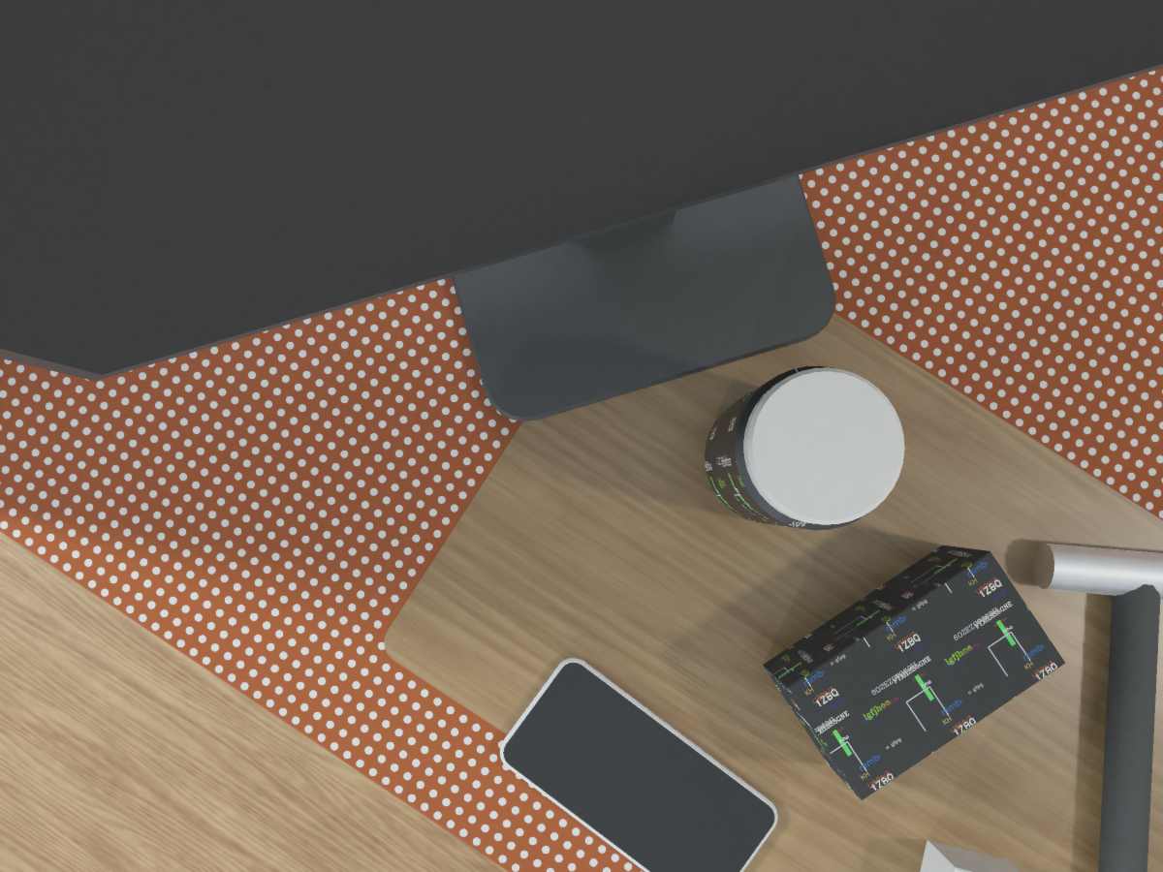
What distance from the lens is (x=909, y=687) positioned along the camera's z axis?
54.5 centimetres

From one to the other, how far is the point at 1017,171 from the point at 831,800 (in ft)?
1.311

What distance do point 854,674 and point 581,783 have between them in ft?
0.574

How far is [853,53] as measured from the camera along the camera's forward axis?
0.396 metres

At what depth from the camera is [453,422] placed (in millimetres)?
628

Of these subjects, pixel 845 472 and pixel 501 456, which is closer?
pixel 845 472

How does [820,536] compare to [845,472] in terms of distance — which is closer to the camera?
[845,472]

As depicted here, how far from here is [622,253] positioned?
0.624 m

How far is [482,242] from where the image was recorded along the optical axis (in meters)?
0.505

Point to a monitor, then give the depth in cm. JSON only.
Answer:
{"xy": [480, 160], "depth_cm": 39.2}

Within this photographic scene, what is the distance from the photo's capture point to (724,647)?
0.619 m

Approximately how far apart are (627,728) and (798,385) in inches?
9.64

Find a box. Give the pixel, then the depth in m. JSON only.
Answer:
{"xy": [913, 666], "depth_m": 0.545}

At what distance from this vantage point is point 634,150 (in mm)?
434

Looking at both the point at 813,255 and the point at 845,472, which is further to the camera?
the point at 813,255

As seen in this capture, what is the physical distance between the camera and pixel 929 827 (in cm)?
61.3

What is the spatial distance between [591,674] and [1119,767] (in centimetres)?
30.8

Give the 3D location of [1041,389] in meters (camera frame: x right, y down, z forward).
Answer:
(0.280, -0.029, 0.630)

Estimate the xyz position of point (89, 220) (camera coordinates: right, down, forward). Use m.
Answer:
(-0.162, -0.071, 0.340)
